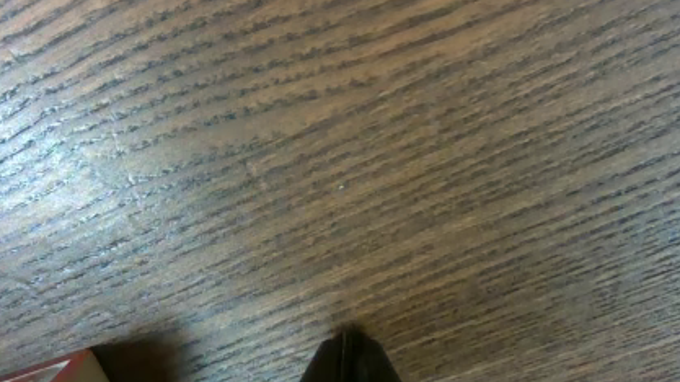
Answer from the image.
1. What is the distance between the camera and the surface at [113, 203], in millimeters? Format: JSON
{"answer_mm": 95}
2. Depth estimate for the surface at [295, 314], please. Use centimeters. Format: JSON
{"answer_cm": 9.8}
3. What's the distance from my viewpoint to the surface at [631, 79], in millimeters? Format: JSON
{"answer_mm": 81}
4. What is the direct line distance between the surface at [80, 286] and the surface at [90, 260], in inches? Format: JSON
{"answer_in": 0.2}
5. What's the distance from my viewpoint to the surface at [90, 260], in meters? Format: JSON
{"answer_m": 0.099}
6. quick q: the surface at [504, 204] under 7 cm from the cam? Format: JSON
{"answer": false}
